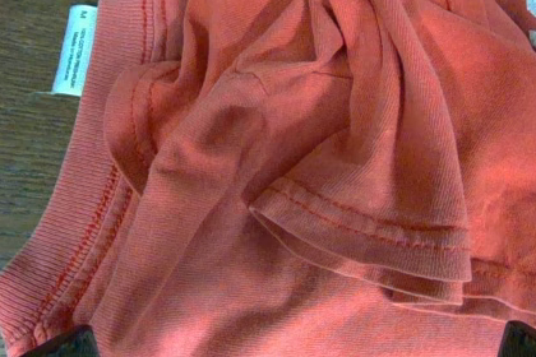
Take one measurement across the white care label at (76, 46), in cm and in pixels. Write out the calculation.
True size ≈ 3.5 cm
Endpoints: (66, 94), (86, 4)
Size in pixels = √((86 − 66)² + (94 − 4)²) = 92 px
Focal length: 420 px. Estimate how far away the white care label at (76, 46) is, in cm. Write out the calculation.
Depth = focal length × true size / size in pixels = 420 × 3.5 / 92 = 16.0 cm
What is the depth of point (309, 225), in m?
0.128
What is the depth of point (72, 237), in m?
0.135
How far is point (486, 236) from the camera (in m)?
0.154
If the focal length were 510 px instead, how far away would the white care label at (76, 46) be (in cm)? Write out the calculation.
Depth = focal length × true size / size in pixels = 510 × 3.5 / 92 = 19.4 cm
